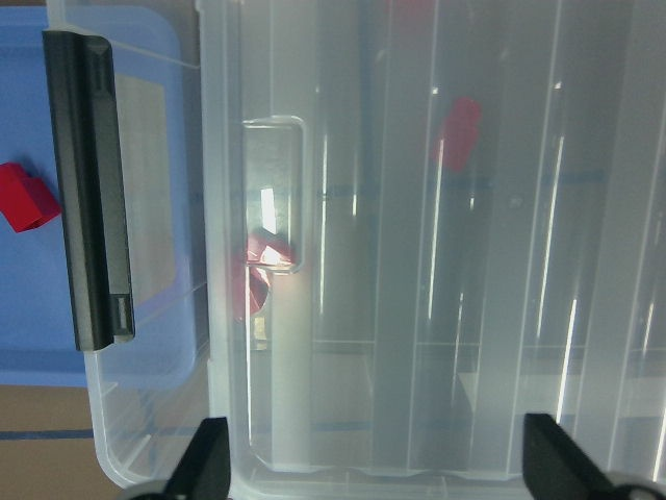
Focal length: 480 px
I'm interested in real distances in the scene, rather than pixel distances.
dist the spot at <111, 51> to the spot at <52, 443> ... 42.7 centimeters
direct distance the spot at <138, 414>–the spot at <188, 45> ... 29.3 centimeters
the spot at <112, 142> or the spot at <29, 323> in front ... the spot at <112, 142>
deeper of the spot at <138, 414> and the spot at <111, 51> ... the spot at <138, 414>
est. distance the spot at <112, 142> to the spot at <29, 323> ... 29.3 centimeters
